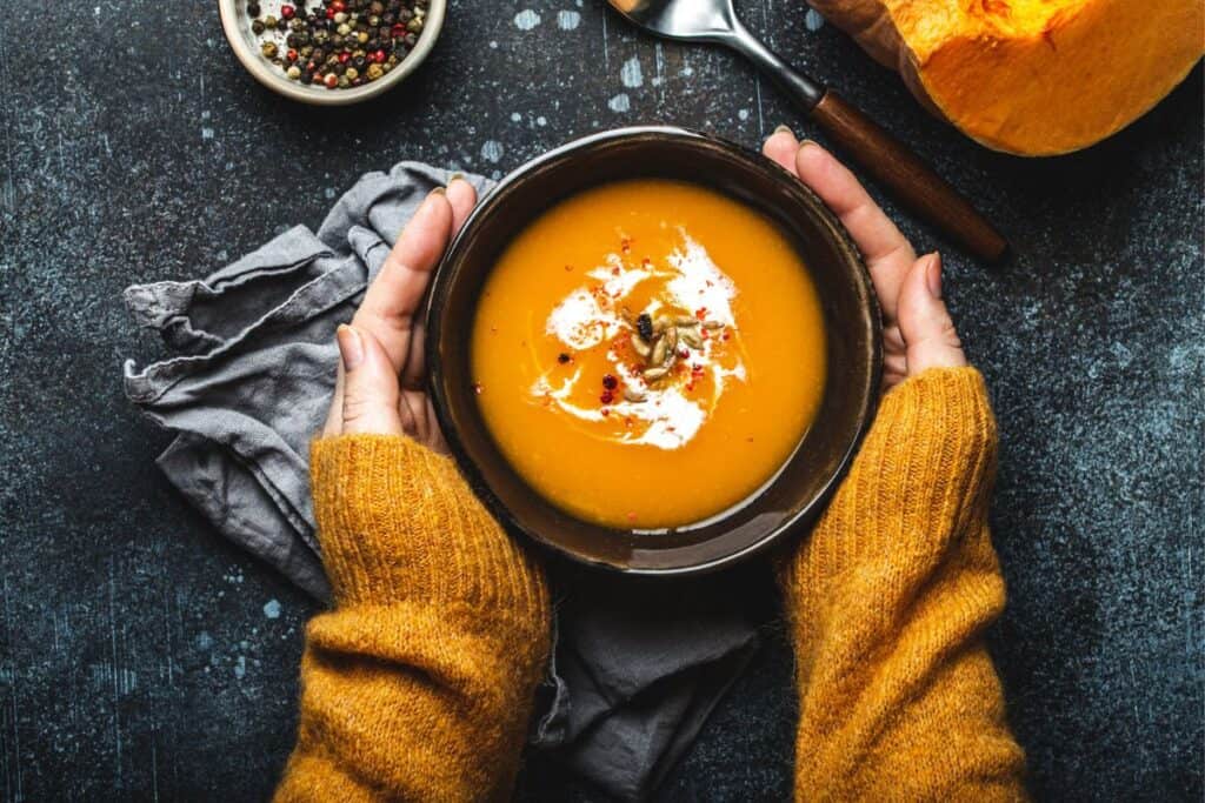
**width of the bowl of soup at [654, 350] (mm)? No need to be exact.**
169 millimetres

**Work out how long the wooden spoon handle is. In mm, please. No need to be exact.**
96 millimetres

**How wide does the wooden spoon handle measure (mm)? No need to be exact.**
18 millimetres

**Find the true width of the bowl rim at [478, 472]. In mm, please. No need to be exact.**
168 millimetres

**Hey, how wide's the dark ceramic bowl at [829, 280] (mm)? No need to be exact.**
165 millimetres

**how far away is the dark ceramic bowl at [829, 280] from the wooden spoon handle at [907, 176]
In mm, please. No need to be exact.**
81 millimetres

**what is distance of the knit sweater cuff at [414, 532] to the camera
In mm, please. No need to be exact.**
606 millimetres

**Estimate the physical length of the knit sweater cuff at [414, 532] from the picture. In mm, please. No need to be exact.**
103 millimetres

